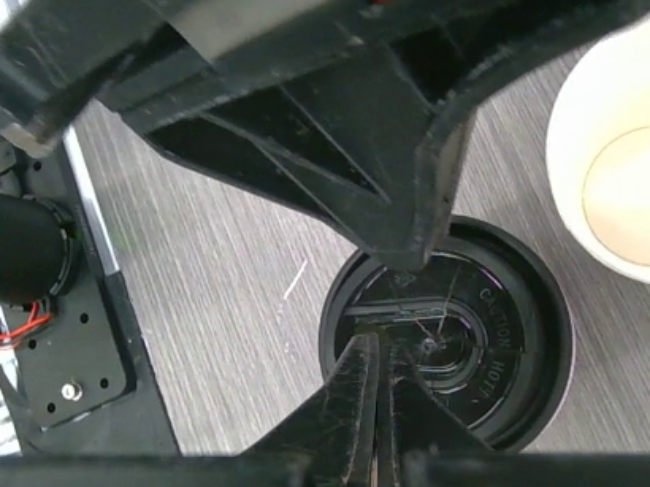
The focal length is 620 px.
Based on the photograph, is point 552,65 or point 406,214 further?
point 552,65

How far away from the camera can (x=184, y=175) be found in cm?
37.1

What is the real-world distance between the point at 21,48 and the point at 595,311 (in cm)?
25.8

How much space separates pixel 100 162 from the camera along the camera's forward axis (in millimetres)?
395

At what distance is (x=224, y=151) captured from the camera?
5.34 inches

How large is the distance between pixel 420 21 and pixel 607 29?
0.061 ft

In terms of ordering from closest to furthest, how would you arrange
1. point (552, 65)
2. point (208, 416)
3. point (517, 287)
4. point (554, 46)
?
1. point (554, 46)
2. point (517, 287)
3. point (552, 65)
4. point (208, 416)

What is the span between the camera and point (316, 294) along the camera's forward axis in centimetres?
33.1

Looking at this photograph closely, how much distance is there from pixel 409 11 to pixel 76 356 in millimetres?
363

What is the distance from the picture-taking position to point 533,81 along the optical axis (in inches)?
11.90

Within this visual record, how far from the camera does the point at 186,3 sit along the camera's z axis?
67mm

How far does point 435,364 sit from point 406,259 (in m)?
0.055

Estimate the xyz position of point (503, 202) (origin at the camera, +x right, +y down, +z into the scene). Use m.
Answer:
(0.088, -0.020, 0.301)

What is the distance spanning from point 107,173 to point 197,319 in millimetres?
109

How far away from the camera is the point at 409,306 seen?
0.201m

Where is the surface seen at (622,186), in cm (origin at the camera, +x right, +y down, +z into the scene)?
(13.0, -2.5, 26.2)

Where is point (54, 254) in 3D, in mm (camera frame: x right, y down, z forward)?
(-152, 7, 367)

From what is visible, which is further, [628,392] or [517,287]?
[628,392]

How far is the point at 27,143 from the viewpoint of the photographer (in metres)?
0.104

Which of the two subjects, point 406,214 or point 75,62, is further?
point 406,214

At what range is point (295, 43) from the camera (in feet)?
0.220

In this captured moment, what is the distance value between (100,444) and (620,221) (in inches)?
12.15

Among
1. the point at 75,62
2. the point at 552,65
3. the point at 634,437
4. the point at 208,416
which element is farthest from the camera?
the point at 208,416
